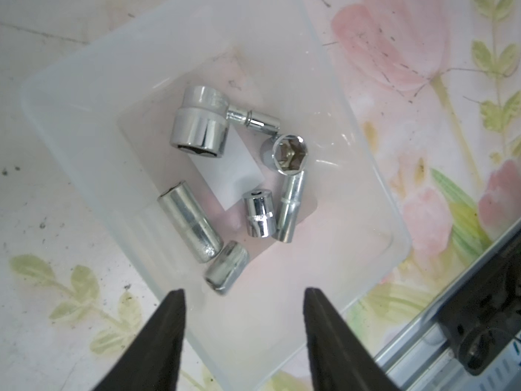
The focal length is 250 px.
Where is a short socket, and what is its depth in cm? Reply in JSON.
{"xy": [257, 200], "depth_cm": 16.0}
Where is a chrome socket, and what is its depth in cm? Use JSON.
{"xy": [230, 263], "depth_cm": 15.5}
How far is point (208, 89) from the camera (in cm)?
13.8
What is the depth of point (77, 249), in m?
0.154
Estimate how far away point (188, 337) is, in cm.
10.4
